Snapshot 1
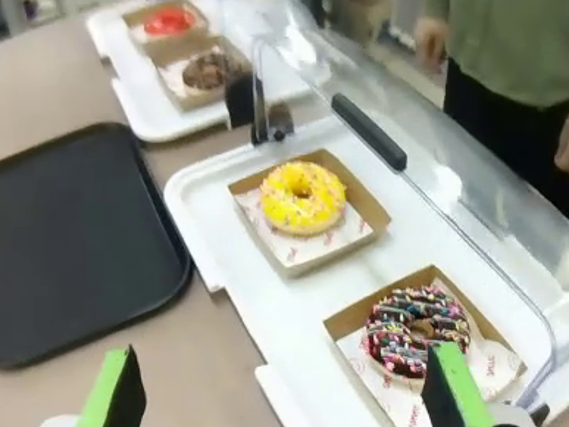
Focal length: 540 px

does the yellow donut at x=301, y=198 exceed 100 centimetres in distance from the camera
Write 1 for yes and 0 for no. 0
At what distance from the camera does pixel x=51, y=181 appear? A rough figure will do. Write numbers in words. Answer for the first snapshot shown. sixty-six centimetres
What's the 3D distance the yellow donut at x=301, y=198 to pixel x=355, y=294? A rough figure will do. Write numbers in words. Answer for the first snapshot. twelve centimetres
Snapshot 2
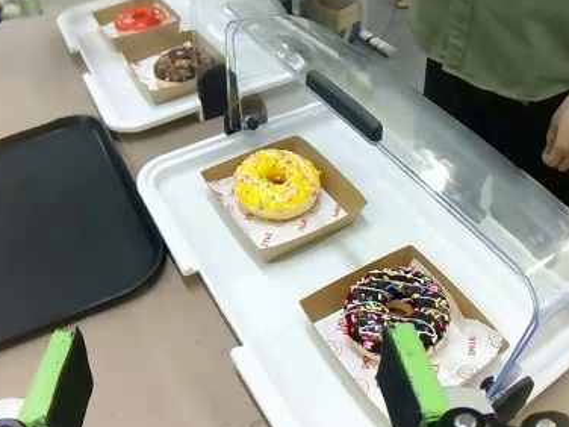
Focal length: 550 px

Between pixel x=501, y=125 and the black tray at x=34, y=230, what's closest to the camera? the black tray at x=34, y=230
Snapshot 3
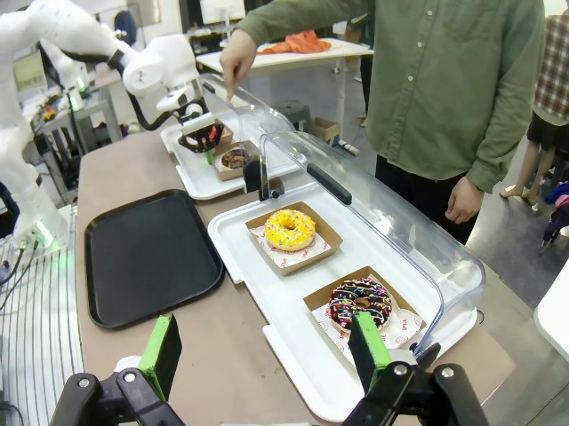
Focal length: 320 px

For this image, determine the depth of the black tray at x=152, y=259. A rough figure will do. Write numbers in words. fifty-eight centimetres
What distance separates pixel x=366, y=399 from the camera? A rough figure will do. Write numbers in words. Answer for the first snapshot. forty-three centimetres
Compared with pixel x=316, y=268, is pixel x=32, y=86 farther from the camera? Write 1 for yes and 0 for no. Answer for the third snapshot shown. 1
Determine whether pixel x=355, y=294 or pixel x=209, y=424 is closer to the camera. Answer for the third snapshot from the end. pixel x=209, y=424
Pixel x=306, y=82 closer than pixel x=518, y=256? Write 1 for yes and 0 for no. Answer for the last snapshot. 0
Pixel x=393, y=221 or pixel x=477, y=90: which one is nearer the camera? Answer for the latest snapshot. pixel x=393, y=221
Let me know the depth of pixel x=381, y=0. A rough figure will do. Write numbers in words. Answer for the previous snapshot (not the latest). two hundred eighty-seven centimetres
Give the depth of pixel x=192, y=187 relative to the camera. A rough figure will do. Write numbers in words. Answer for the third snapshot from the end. sixty-one centimetres
